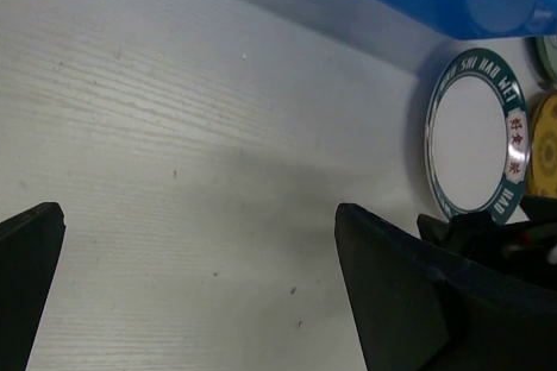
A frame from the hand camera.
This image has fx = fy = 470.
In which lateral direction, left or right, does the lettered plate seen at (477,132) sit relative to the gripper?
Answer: Right, no doubt.
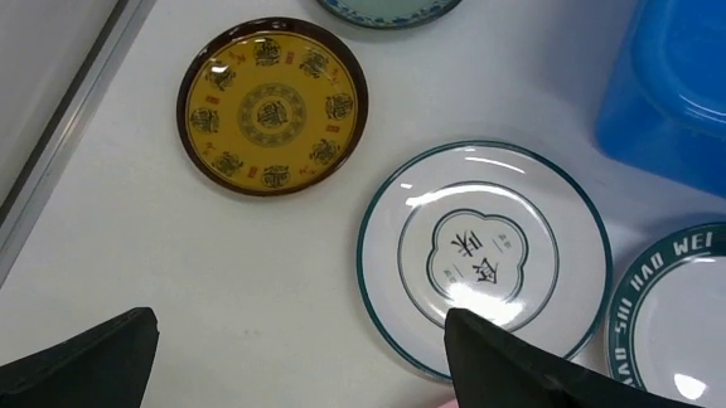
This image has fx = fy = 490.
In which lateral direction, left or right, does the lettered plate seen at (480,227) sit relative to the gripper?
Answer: Right, no doubt.
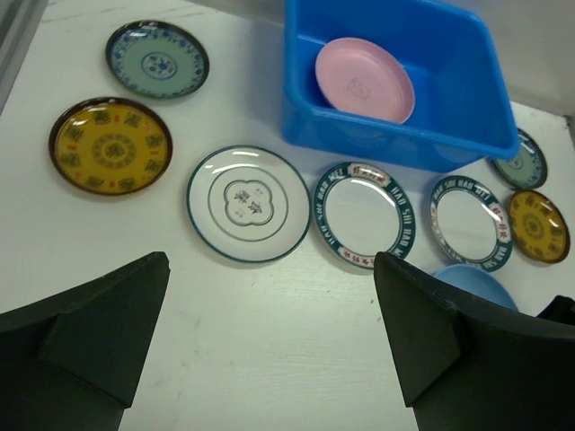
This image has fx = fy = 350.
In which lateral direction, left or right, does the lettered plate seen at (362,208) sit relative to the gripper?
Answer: Right, no doubt.
